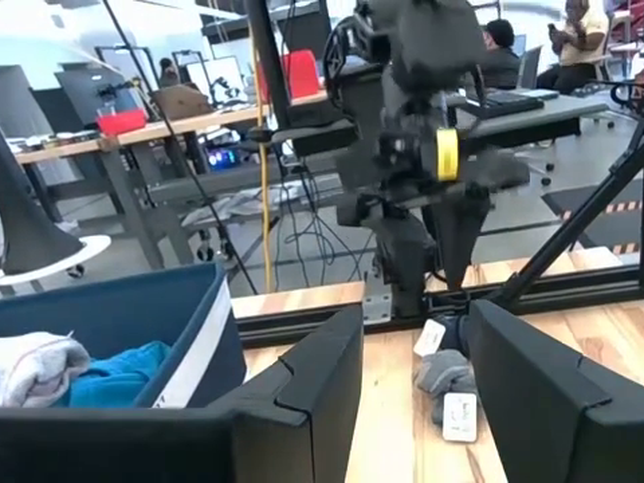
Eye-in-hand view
Right or left: which way to slide the gripper toward the white garment located at (11, 370)?

left

can u tell if the teal garment located at (106, 388) is left or right of gripper

left

What is the lateral distance, with direction, from the gripper tips to the bin located at (167, 306)? Report lengths in cm. No need to be exact.

left 20 cm

